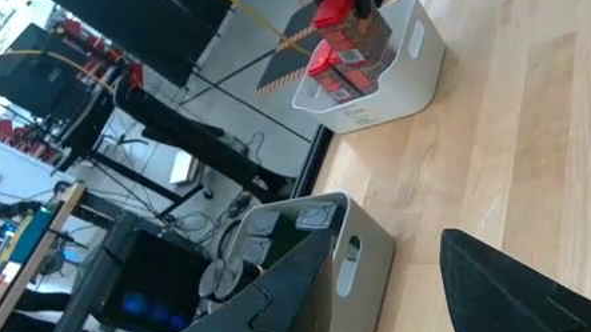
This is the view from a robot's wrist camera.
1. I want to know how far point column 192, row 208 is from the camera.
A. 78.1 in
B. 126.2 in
B. 126.2 in
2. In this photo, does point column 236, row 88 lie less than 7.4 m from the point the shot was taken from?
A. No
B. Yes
B. Yes
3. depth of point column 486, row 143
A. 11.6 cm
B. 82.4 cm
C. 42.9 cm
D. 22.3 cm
C. 42.9 cm
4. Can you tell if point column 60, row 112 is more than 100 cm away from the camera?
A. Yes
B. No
A. Yes
